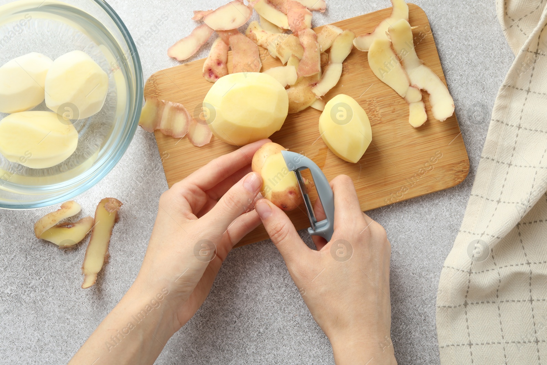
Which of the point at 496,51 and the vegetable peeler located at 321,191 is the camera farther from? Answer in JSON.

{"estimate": "point at 496,51"}

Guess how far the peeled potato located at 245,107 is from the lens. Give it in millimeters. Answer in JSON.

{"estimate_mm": 401}

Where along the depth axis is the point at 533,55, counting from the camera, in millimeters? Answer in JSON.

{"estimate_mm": 422}

